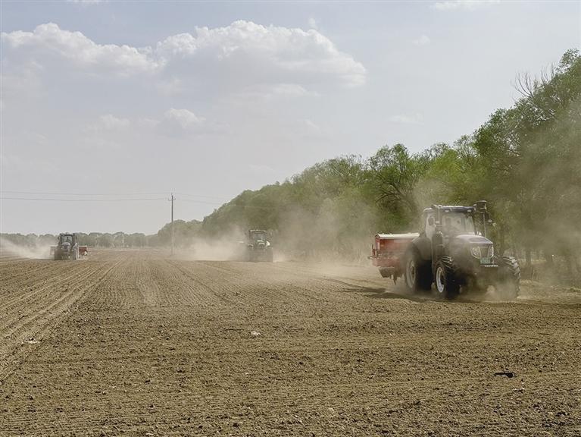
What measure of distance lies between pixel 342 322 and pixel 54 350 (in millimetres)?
5552

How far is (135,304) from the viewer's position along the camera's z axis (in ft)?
56.3

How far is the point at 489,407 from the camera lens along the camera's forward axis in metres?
6.82

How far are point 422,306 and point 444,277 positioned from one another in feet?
5.93

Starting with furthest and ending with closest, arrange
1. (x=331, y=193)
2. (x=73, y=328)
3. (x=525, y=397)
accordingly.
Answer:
(x=331, y=193) > (x=73, y=328) > (x=525, y=397)

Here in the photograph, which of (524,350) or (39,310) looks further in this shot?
(39,310)

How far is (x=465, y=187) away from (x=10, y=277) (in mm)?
23217

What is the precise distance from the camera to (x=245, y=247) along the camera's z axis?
5619 centimetres

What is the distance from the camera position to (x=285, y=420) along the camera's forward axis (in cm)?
639

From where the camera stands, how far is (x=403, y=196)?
44781mm

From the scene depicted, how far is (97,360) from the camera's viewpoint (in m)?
9.51

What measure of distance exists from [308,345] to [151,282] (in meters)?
16.4

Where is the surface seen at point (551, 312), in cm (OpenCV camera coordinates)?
(586, 210, 1471)

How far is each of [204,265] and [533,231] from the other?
22681 millimetres

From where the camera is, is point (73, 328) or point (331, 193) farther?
point (331, 193)

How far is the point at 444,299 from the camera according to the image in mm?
17578

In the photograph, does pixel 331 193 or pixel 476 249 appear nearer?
pixel 476 249

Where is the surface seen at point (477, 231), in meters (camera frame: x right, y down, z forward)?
(5.31, 0.35, 18.58)

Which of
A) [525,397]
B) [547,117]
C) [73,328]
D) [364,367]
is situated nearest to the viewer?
[525,397]

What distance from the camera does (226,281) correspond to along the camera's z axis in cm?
2597

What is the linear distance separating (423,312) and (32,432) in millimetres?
10139

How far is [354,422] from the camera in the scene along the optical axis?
248 inches

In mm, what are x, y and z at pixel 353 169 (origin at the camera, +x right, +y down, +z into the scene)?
(6387, -4963, 66500)
